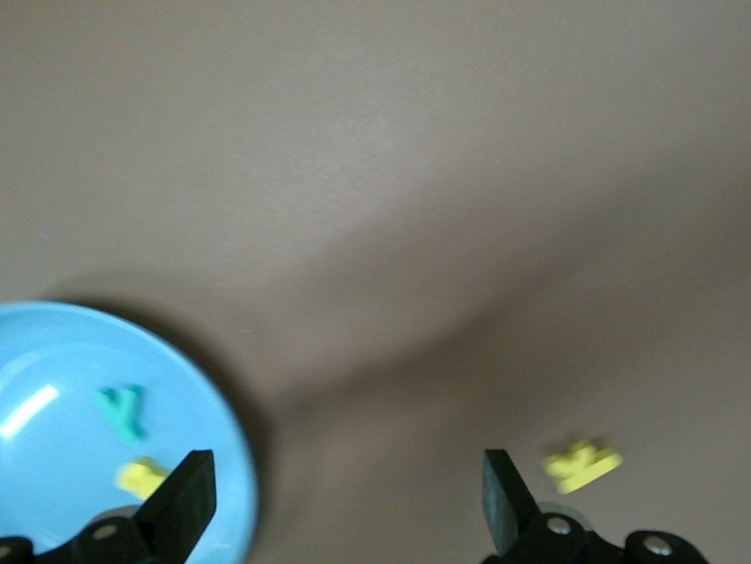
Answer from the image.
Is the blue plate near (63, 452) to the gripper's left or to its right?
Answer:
left
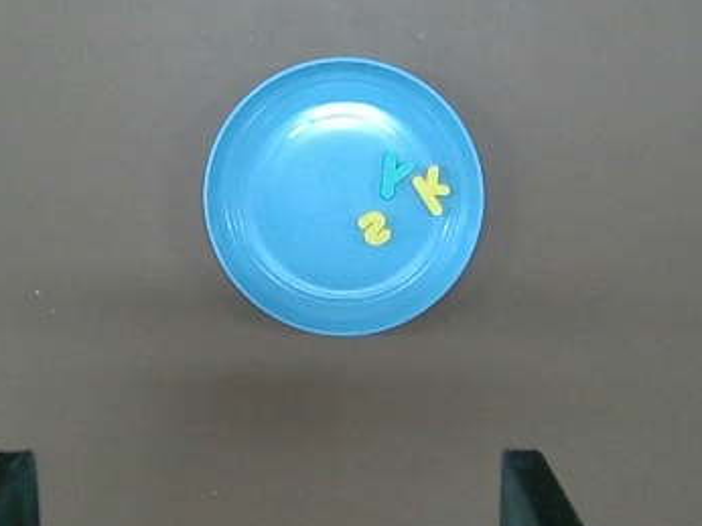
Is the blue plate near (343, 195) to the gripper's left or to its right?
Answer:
right
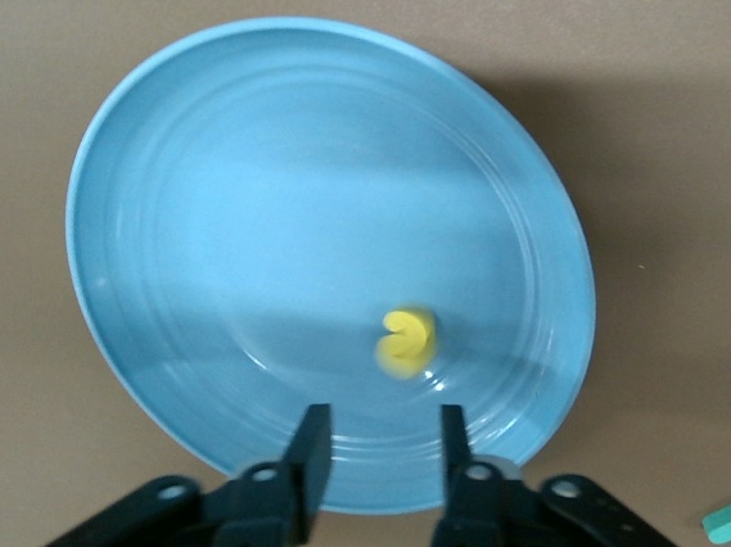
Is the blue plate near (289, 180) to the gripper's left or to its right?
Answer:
left
